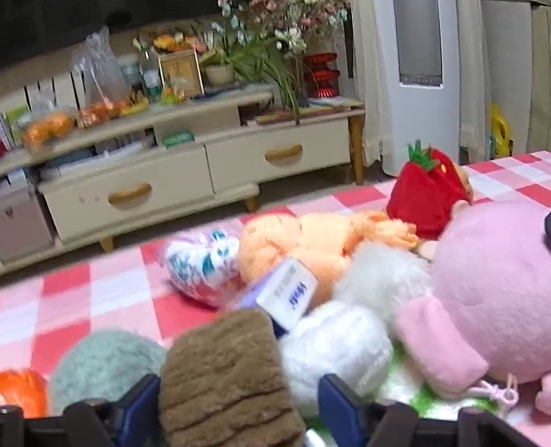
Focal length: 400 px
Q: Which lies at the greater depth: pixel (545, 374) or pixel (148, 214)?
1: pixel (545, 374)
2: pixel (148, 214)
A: 2
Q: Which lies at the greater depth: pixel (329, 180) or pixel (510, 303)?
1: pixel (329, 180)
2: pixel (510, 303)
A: 1
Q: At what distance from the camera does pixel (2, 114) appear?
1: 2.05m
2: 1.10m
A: 2
